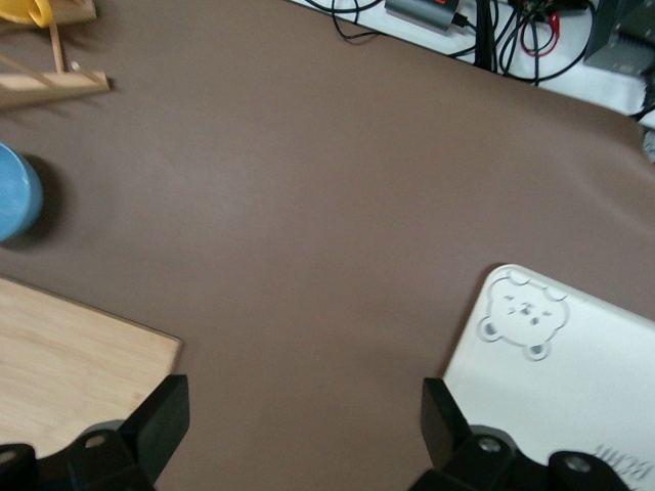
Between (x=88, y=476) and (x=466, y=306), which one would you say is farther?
(x=466, y=306)

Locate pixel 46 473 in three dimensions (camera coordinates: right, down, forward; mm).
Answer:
(-73, 57, 101)

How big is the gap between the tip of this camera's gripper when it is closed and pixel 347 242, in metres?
0.393

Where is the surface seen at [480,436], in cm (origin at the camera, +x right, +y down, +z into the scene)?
(4.3, 5.3, 11.2)

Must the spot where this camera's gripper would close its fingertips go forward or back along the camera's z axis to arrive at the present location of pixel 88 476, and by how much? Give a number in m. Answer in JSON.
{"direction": "back", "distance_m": 0.072}

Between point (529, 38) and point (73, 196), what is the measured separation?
678mm

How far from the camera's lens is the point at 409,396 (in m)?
0.549

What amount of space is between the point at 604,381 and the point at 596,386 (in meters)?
0.014

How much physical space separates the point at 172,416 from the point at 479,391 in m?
0.503

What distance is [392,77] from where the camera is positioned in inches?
21.67

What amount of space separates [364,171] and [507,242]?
222mm

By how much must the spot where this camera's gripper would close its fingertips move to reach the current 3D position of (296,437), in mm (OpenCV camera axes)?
(-37, 198, 383)

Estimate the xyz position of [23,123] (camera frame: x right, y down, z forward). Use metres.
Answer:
(-0.429, -0.177, 0.549)

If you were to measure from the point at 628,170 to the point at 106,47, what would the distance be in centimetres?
75.1

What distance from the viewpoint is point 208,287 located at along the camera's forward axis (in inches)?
21.58

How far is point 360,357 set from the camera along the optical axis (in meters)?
0.549

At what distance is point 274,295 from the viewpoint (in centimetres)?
54.9

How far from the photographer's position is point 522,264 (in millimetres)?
551

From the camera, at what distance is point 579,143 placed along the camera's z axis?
55.1cm

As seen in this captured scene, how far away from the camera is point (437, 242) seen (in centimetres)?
55.0

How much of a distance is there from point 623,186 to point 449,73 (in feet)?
0.957

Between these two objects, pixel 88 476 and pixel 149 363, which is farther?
pixel 149 363

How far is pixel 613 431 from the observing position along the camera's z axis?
54.8cm

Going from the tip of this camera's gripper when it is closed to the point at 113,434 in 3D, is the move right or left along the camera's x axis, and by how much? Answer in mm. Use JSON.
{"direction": "left", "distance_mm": 50}
